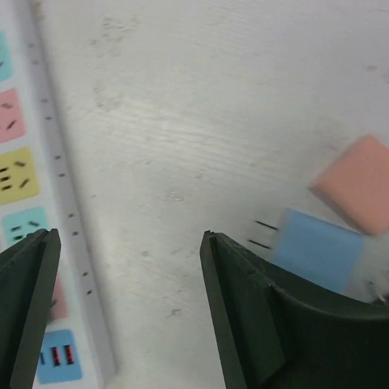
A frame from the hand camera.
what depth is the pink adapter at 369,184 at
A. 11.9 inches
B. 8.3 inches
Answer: B.
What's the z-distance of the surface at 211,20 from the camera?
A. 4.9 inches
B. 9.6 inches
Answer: B.
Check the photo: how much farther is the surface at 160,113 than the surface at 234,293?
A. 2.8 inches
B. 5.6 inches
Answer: B.
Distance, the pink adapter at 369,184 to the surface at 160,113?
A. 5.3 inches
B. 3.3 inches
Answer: A.
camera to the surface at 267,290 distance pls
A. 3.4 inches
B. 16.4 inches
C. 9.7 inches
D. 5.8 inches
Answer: A.
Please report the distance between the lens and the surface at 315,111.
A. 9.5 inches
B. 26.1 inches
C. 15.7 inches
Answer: A.
